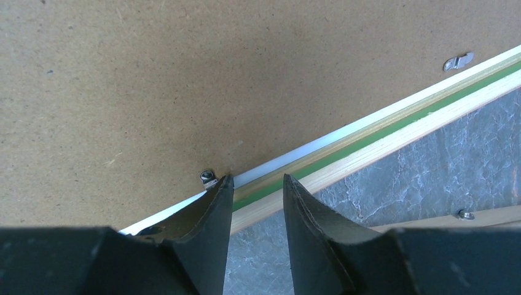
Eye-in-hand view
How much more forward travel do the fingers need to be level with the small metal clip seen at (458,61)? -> 7.3 cm.
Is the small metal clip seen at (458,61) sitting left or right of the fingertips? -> Right.
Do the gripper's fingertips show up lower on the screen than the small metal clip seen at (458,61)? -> Yes.
